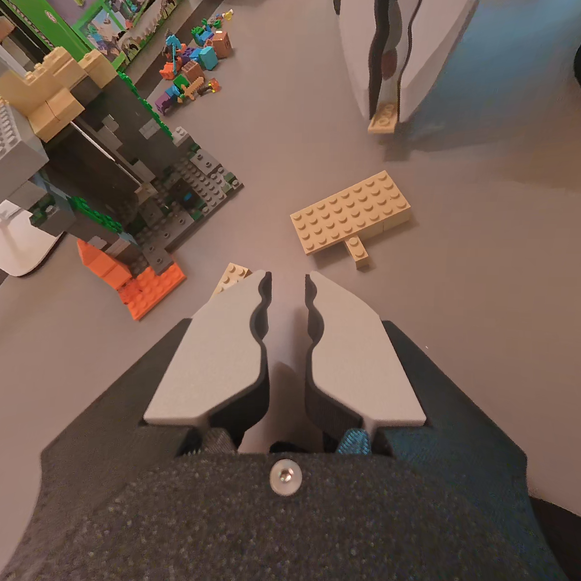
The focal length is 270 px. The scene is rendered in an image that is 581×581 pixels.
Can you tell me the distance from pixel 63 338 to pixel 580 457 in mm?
316

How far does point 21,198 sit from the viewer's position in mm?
151

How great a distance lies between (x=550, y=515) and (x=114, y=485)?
138 millimetres

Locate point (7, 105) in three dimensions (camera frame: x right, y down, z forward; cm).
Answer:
(-17.4, -11.4, 16.5)

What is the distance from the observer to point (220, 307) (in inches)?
3.90

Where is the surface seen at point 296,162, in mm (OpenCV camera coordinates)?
(4, -100, 209)

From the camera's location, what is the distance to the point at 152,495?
0.150 feet

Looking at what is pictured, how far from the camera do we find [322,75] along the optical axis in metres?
0.239

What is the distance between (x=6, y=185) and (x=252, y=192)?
14.1 cm

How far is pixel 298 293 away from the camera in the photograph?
16.6 centimetres

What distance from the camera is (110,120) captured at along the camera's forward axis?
0.203m

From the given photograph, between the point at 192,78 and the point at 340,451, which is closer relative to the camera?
the point at 340,451

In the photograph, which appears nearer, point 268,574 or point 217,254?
point 268,574

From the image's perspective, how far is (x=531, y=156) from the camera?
0.153 m

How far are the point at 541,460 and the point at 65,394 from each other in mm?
275

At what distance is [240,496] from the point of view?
0.151ft

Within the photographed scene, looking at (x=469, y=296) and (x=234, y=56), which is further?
(x=234, y=56)

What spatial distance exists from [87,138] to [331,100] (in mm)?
193

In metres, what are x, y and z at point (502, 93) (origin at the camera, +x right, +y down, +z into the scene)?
(0.137, -0.128, 0.175)

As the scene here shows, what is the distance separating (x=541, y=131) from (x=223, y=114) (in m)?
0.251

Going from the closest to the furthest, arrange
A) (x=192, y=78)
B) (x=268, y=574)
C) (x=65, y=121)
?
(x=268, y=574) → (x=65, y=121) → (x=192, y=78)

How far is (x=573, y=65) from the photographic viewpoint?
0.166 metres

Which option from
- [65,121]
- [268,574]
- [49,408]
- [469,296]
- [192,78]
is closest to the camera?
[268,574]
